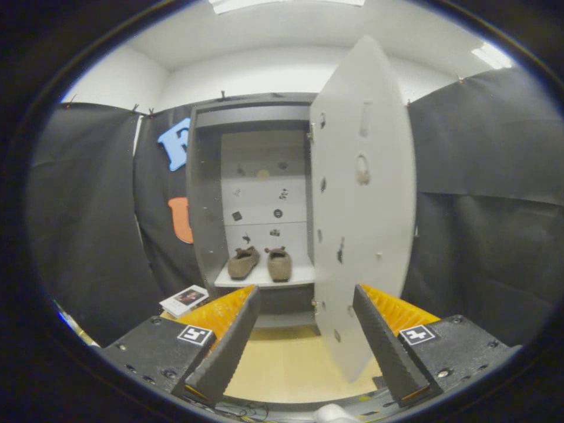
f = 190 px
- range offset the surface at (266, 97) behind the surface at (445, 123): 323 millimeters.
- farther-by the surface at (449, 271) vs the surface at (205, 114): 246 millimeters.
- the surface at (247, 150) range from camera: 769 millimeters.
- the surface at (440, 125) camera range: 685 millimeters.
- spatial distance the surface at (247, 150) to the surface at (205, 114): 297 millimeters.
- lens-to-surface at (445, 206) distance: 786 millimeters.
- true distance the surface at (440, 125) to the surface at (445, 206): 538 millimeters.
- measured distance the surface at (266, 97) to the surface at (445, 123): 1042 millimeters.
